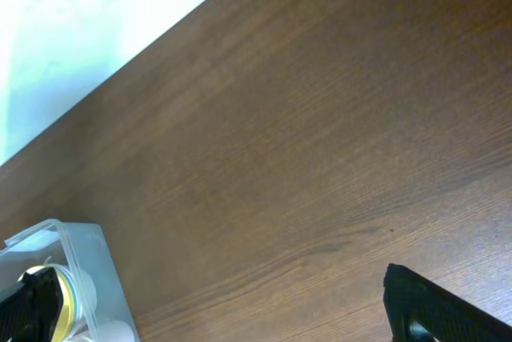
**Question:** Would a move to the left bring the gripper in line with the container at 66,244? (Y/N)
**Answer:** Y

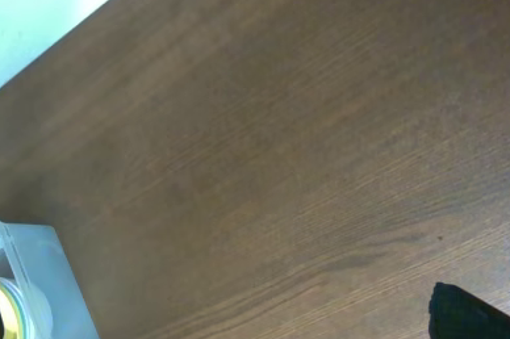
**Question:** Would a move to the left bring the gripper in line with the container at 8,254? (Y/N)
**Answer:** Y

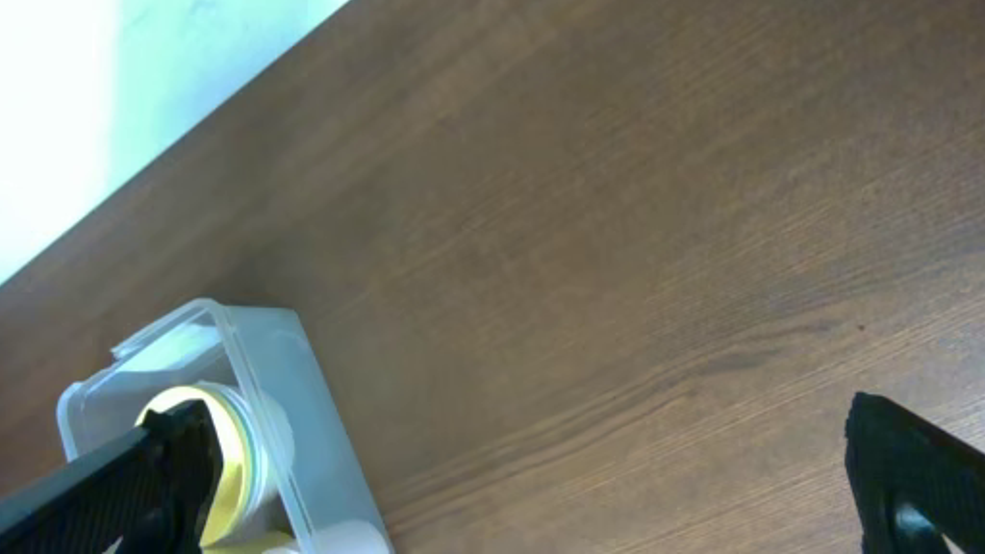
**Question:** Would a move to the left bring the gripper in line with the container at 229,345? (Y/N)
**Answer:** Y

